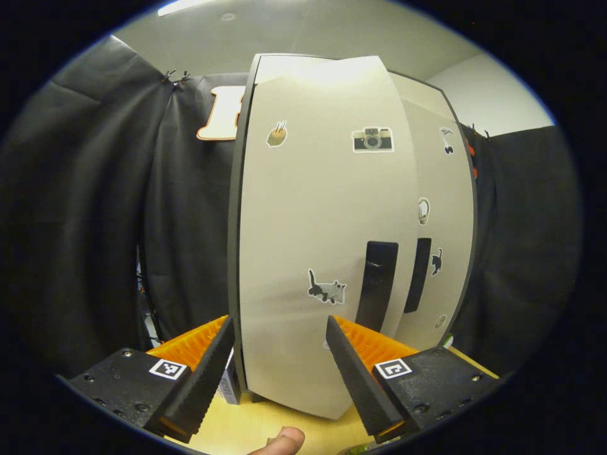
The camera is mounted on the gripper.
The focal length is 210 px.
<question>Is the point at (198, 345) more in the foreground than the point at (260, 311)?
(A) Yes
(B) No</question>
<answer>A</answer>
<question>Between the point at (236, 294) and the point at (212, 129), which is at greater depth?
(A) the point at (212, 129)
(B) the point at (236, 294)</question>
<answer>A</answer>
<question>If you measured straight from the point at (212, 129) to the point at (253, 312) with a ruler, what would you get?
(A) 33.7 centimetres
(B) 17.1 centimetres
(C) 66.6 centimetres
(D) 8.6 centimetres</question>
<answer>C</answer>
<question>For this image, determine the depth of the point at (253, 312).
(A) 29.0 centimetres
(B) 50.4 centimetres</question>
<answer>A</answer>
